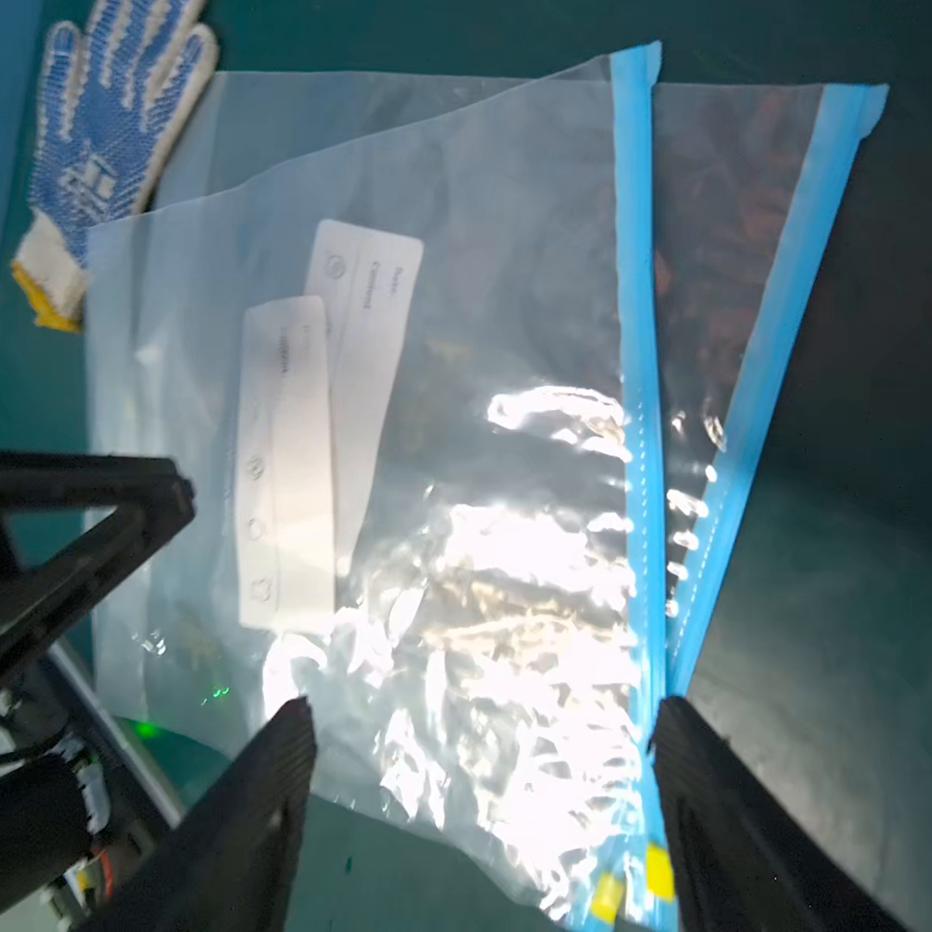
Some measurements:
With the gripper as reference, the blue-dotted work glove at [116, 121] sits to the left.
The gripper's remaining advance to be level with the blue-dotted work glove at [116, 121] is 29.8 centimeters.
